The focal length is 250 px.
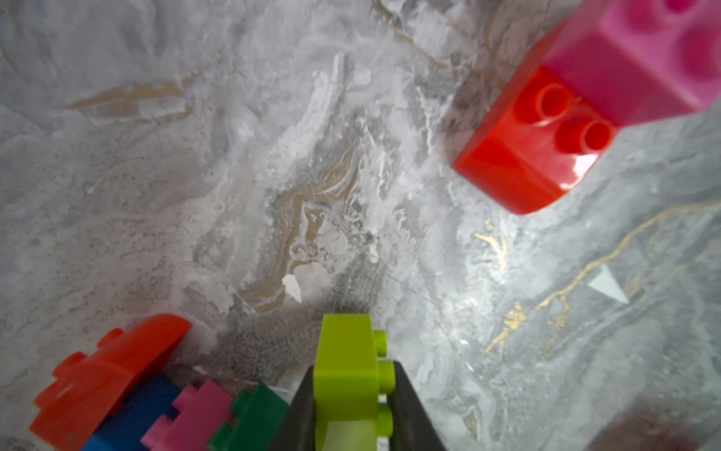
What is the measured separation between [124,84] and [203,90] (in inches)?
1.21

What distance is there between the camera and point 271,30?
91 mm

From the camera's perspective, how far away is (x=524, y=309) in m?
0.105

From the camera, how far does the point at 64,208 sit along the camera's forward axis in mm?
107

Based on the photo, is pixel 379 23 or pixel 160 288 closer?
pixel 379 23

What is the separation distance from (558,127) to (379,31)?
0.065 meters

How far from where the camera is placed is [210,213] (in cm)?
10.4

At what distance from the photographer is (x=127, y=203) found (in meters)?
0.105

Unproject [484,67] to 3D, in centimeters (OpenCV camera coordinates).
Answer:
(4.6, -5.4, 9.0)

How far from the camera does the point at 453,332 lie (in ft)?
0.357

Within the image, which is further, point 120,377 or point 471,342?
point 471,342

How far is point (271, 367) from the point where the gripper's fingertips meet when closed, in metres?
0.044

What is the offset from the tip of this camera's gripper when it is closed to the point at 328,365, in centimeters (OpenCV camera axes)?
(-0.8, -1.3, -1.9)

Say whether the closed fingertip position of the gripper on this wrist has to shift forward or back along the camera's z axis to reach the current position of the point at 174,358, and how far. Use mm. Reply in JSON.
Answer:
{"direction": "forward", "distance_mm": 22}

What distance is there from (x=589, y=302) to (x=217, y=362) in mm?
163

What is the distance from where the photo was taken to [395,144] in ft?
0.314

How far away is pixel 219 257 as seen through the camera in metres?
0.108

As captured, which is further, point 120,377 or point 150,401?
point 150,401

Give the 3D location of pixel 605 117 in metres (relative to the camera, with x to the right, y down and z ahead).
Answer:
(0.070, -0.030, 0.070)

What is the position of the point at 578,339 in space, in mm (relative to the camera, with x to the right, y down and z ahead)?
(95, 43, 107)

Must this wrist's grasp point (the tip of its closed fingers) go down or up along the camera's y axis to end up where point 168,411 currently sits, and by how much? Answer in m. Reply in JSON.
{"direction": "down", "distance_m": 0.023}

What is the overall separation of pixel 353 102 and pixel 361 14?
2.7cm

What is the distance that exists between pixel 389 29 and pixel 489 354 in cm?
12.7

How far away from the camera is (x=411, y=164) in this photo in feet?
0.318

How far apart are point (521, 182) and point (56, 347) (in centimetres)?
21.0
